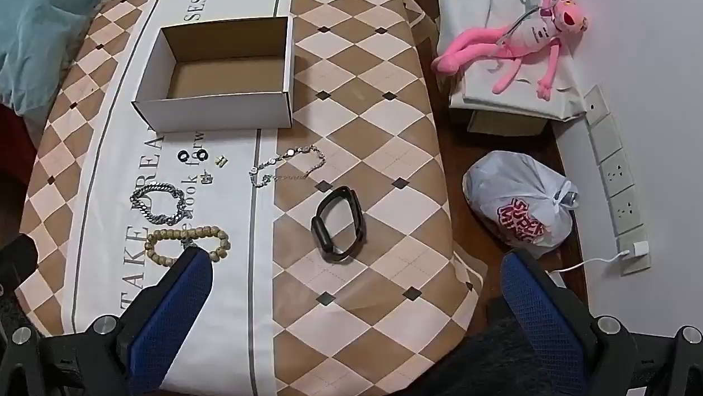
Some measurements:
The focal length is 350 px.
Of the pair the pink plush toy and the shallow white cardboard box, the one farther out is the pink plush toy.
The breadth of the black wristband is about two inches.
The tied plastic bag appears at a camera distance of twenty-six inches.
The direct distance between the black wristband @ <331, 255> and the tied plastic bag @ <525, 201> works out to twenty-one inches.
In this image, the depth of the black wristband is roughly thirteen inches.
